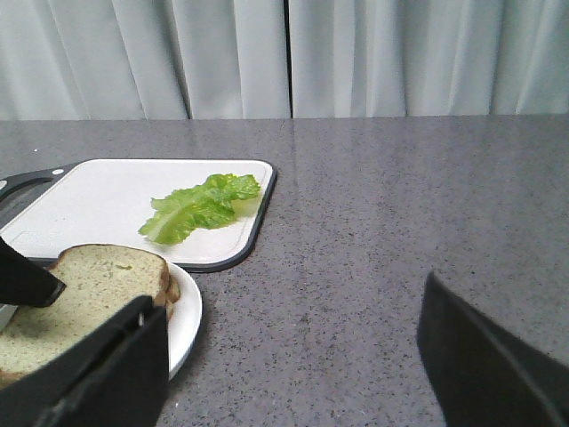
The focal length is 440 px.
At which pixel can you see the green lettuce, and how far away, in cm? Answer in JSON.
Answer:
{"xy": [200, 207], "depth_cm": 51.0}

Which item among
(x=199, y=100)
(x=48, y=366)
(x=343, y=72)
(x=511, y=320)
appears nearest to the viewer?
(x=48, y=366)

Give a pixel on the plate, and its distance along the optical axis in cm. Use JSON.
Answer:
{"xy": [185, 311], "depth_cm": 37.2}

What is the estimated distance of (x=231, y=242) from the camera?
47.3 cm

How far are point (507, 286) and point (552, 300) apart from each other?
3.6 cm

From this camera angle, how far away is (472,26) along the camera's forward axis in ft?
2.212

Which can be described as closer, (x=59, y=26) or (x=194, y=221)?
(x=194, y=221)

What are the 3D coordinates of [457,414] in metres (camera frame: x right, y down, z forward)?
(0.038, 0.045, 0.094)

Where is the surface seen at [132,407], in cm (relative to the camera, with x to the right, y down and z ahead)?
(-3.2, 4.4, 9.5)

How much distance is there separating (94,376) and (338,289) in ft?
1.129

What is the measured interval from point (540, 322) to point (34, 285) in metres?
0.405

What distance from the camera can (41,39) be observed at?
78.8cm

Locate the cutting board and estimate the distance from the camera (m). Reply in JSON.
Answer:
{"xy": [90, 200], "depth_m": 0.572}

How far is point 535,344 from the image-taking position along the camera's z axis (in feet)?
1.122

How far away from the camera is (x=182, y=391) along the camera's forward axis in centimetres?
32.6

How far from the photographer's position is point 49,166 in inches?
26.97

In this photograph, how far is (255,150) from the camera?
687 millimetres

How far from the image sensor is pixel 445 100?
0.750m

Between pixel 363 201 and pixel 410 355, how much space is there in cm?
23.1

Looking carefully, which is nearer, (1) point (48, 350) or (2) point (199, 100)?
(1) point (48, 350)
